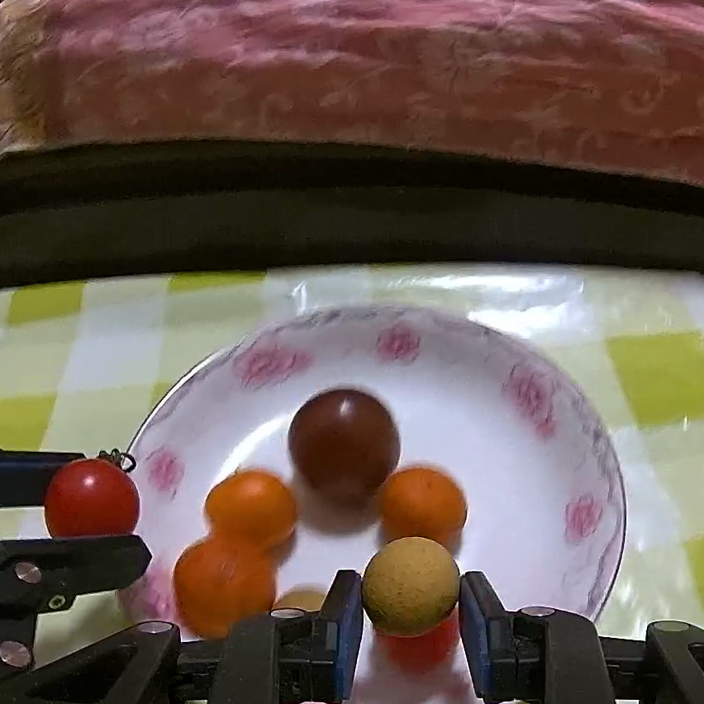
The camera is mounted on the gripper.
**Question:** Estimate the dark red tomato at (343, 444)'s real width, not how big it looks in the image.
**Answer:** Side to side, the width of the dark red tomato at (343, 444) is about 1.6 inches.

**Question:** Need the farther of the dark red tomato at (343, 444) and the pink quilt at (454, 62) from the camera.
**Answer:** Between the pink quilt and the dark red tomato at (343, 444), the one that lies farther from the camera is the pink quilt.

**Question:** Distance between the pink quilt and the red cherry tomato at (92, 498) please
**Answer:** Measured in 3D, the distance from the pink quilt to the red cherry tomato at (92, 498) is 9.8 inches.

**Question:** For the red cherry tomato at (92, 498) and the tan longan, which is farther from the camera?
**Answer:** When the red cherry tomato at (92, 498) and the tan longan are compared by camera distance, the farther is the red cherry tomato.

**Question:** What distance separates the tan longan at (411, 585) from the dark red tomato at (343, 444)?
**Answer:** As the crow flies, the tan longan to the dark red tomato at (343, 444) is 3.3 inches.

